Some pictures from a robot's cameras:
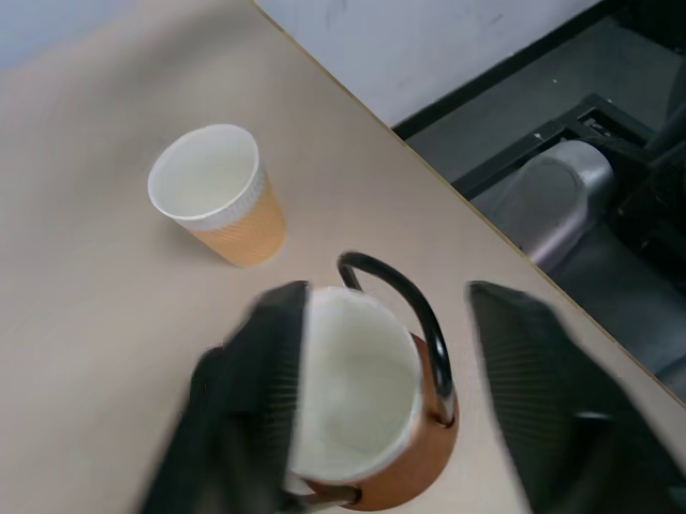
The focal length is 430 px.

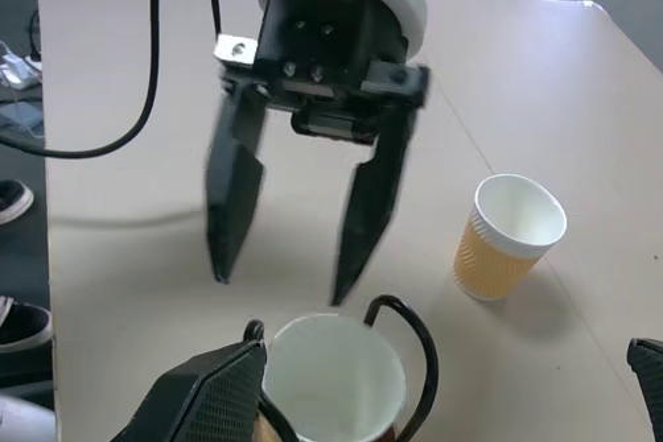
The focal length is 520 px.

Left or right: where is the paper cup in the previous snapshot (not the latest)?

left

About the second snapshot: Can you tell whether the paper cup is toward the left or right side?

right

